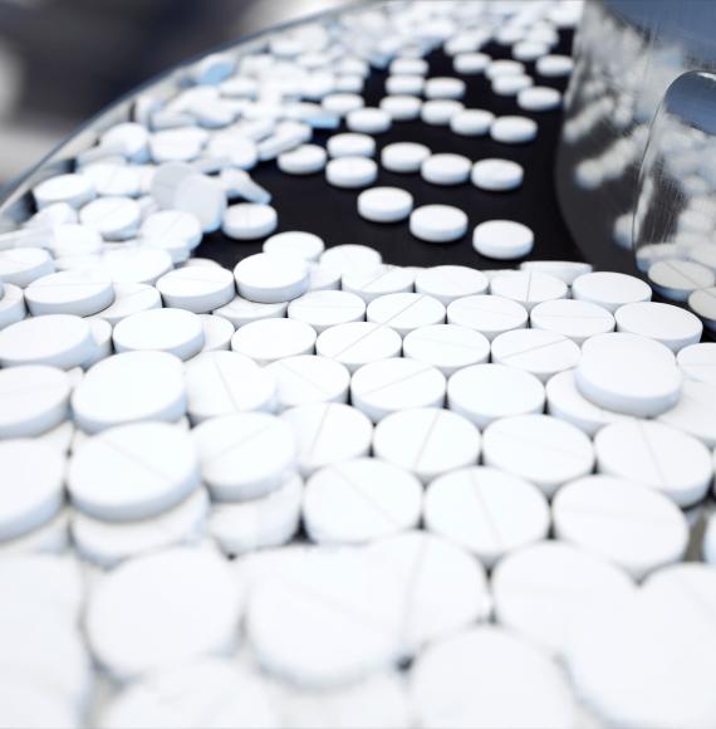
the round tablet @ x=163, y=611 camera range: 7.1 cm
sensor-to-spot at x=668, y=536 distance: 7.7 cm
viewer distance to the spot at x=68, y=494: 7.9 cm
